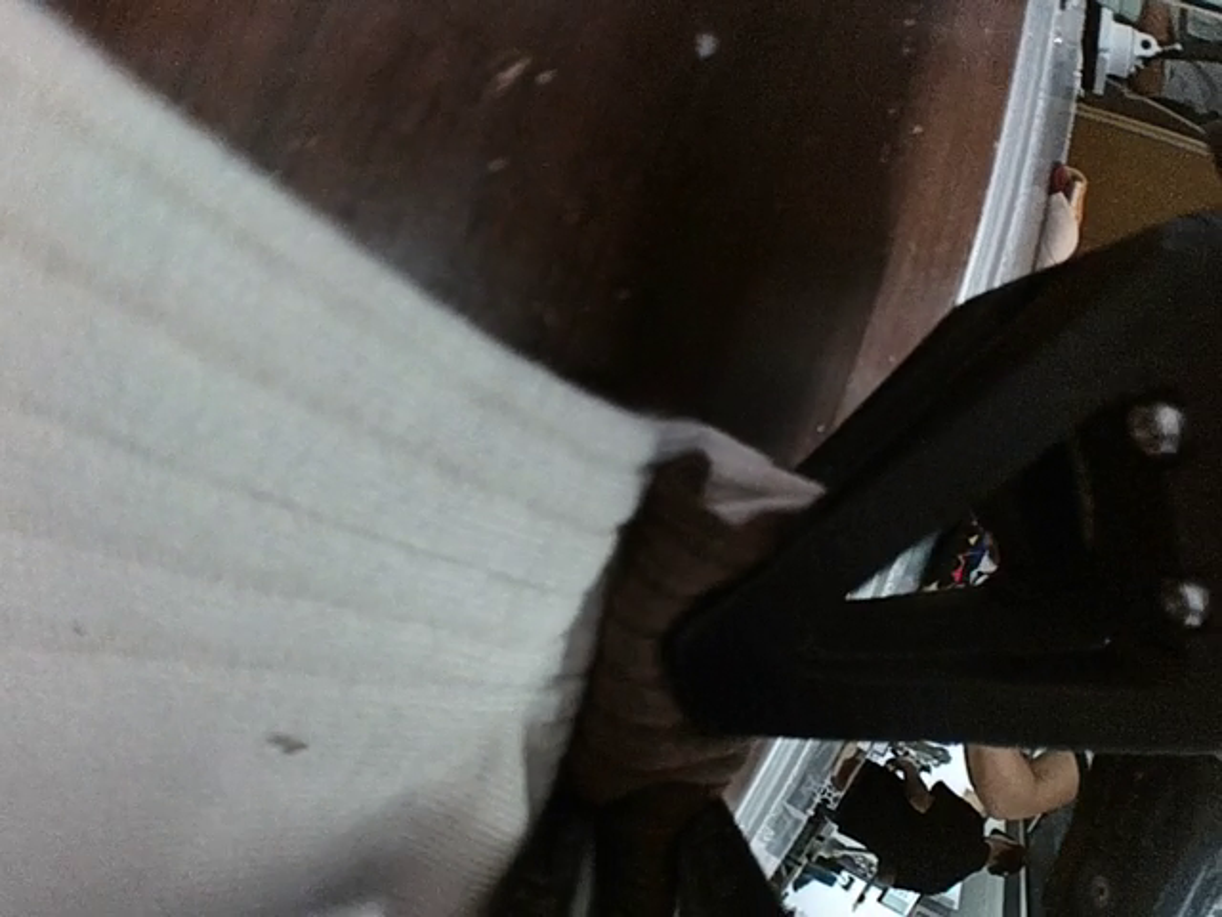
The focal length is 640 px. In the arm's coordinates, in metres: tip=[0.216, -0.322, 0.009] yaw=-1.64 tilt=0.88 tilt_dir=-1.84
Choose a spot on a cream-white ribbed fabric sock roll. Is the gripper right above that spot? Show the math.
Cream-white ribbed fabric sock roll: at (308, 524)
Going straight down, the gripper lands at: (584, 774)
Offset right in the picture ≈ -0.027 m
Offset up in the picture ≈ 0.068 m
Picture right, in the arm's axes = (cos(yaw), sin(yaw)) = (cos(-1.64), sin(-1.64)) = (-0.069, -0.998)
Picture up, in the arm's axes = (-sin(yaw), cos(yaw)) = (0.998, -0.069)
Move = offset right × picture right + offset up × picture up = -0.027 × (-0.069, -0.998) + 0.068 × (0.998, -0.069) = (0.070, 0.022) m
Target = tip + move = (0.216, -0.322) + (0.070, 0.022) = (0.286, -0.300) m
Length of the move = √(0.070² + 0.022²) = 0.073 m
Lined up (within 0.02 m)? 0.073 ≥ 0.02, so no
